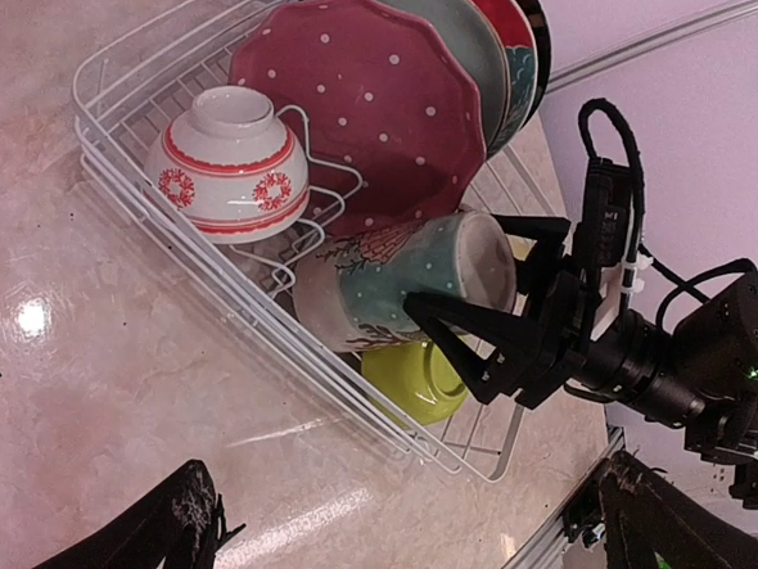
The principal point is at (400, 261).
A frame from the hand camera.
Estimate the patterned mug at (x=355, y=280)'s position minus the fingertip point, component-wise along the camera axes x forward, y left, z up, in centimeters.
[19.1, 3.0, 3.9]
